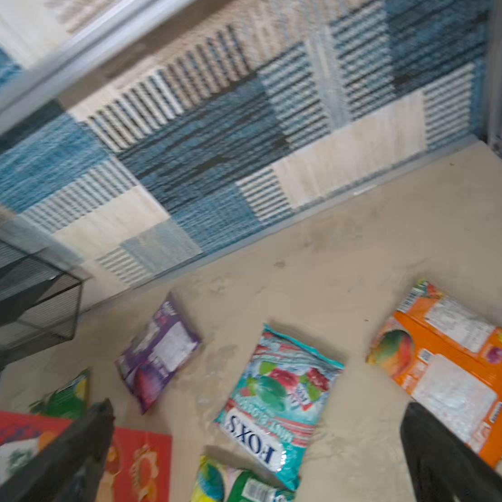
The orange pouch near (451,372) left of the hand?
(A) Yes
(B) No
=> B
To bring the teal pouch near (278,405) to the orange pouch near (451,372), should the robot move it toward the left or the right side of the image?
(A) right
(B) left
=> A
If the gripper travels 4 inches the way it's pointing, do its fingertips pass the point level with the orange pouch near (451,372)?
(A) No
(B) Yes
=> A
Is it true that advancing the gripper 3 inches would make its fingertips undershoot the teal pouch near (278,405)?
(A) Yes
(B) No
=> A
